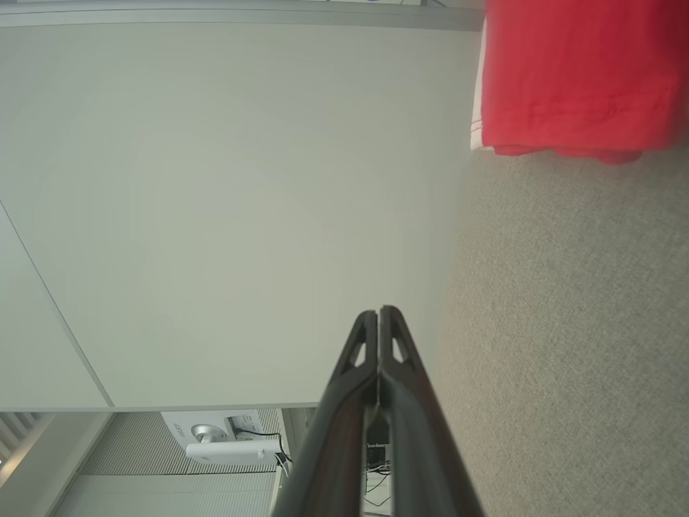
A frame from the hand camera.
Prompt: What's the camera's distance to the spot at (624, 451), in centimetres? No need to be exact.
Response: It's about 15 cm away.

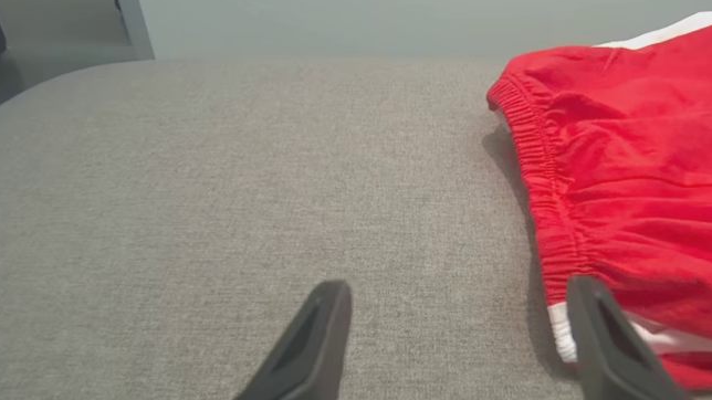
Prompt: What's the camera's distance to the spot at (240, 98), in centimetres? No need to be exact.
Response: It's about 41 cm away.

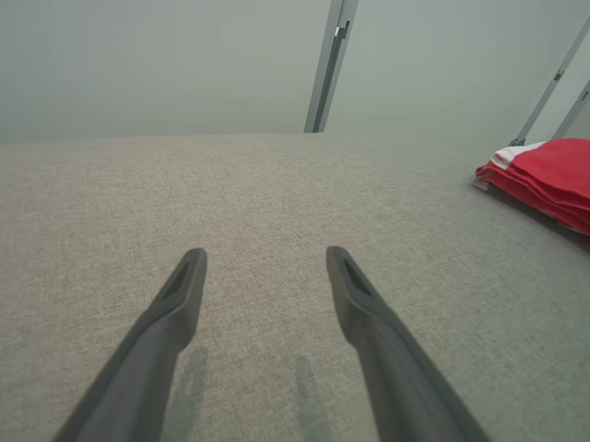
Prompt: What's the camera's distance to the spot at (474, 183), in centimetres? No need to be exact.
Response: It's about 36 cm away.

